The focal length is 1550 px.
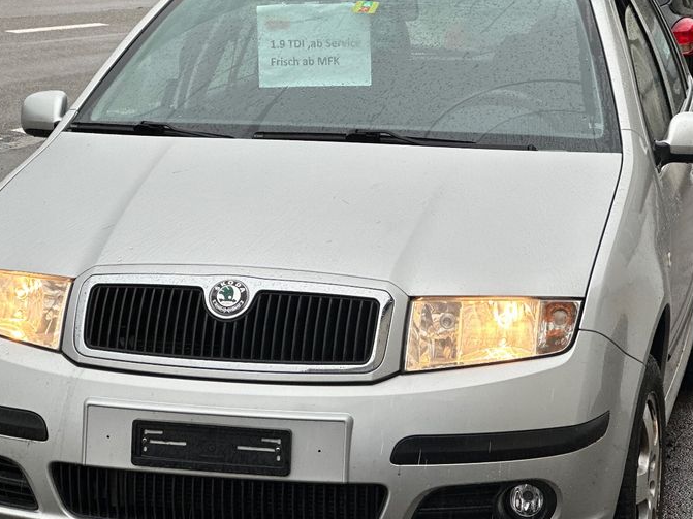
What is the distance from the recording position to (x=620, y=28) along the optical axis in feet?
15.5

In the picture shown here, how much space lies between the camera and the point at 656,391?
3895 mm

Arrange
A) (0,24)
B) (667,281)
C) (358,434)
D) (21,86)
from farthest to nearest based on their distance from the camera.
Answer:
1. (0,24)
2. (21,86)
3. (667,281)
4. (358,434)

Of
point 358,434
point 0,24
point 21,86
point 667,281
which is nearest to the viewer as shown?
point 358,434

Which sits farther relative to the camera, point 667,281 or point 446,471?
point 667,281

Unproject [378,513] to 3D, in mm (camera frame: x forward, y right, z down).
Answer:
(3326, 69, 544)

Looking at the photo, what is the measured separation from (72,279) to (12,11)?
18.8 metres

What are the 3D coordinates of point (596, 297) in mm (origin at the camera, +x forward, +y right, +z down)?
(3464, 557, 85)

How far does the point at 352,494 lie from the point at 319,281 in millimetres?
464

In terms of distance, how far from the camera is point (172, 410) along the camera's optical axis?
328 centimetres

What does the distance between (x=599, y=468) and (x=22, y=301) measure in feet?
4.44

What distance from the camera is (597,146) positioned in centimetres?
418

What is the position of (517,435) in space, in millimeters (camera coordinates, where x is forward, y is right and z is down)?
(3315, 366, 377)

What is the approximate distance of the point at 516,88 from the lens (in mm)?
4417

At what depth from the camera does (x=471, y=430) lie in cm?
328

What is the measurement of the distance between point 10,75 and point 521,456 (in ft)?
41.9

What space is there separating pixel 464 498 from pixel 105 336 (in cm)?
86

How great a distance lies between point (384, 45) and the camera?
4588 mm

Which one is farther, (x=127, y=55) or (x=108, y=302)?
(x=127, y=55)

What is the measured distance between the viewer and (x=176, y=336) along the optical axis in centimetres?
338

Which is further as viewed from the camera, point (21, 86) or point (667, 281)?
point (21, 86)

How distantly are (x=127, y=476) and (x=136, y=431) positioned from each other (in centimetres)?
12

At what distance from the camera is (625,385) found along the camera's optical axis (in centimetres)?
353
